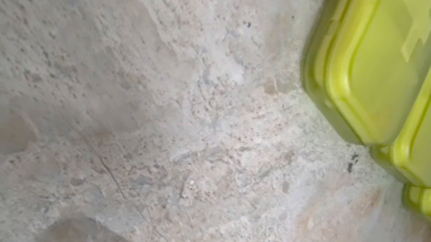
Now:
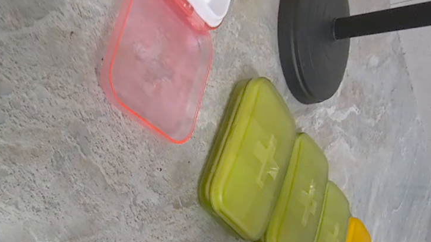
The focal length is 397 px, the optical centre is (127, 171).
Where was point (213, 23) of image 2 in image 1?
out of view
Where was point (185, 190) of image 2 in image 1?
[284, 65]
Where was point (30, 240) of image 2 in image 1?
[25, 133]
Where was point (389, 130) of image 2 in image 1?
out of view
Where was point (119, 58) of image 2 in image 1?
out of view
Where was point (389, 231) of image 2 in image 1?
out of view
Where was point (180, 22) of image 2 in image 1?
out of view
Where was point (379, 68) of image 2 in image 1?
out of view
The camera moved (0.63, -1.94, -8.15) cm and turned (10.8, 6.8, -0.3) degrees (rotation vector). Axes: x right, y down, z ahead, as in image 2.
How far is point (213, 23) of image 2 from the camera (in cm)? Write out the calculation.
In image 1: out of view, so can't triangulate
Estimated depth ~ 23.8 cm
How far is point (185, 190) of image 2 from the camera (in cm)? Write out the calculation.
In image 1: (284, 65)
Lens distortion: small, but non-square pixels can throw off triangulation
Estimated depth ~ 24.8 cm
